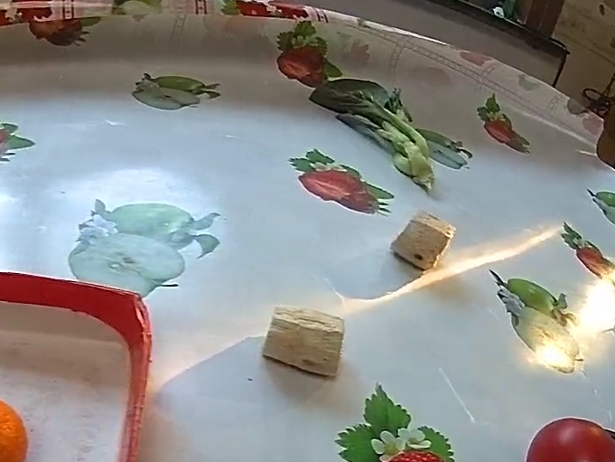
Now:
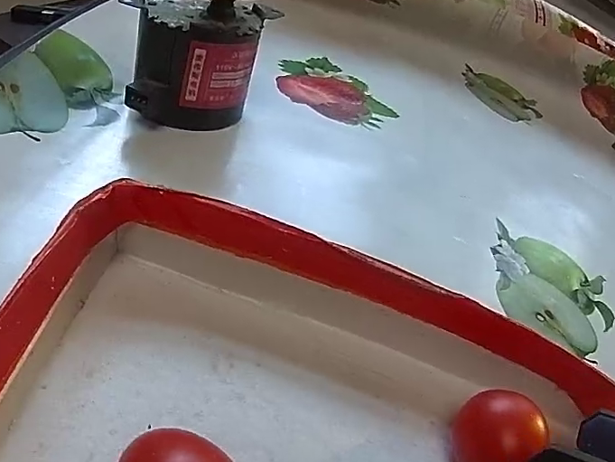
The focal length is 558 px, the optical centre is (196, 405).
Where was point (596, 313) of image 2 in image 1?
[193, 244]
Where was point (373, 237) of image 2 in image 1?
out of view
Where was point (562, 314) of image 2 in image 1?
[143, 256]
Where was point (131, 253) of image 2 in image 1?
out of view
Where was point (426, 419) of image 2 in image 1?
out of view
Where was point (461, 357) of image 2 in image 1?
out of view
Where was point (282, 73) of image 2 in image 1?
out of view
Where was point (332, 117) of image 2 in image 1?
out of view
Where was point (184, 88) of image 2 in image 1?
out of view
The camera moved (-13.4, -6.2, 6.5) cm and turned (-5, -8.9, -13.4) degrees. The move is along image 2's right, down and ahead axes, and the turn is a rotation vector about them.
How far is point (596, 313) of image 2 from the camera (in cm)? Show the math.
In image 1: (193, 244)
Lens distortion: too large to triangulate
Depth by eye ≈ 22.7 cm
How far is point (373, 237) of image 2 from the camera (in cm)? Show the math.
In image 1: out of view, so can't triangulate
Depth by eye ≈ 22.2 cm
